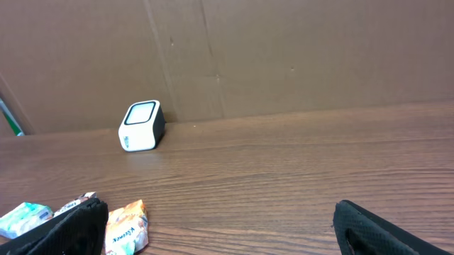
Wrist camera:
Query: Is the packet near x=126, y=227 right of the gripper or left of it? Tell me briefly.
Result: Left!
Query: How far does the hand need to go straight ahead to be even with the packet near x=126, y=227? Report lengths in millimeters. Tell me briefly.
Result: 147 millimetres from the fingertips.
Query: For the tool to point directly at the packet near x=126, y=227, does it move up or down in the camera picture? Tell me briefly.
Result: Move the hand down.
